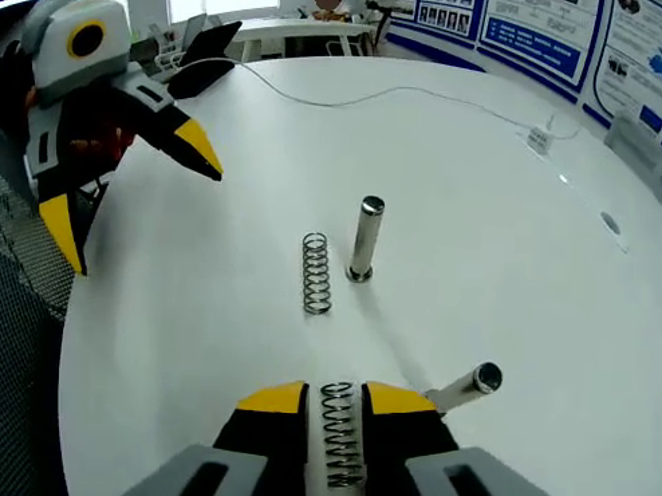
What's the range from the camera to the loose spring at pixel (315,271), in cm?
The depth is 18.0 centimeters.
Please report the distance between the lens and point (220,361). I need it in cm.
About 13.8 centimeters.
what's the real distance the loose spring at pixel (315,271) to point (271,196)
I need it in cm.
Somewhere around 8.4 centimeters.
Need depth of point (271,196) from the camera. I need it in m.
Around 0.227 meters.
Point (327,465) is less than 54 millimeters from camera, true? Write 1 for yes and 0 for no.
0
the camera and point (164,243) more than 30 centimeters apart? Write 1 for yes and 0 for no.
0
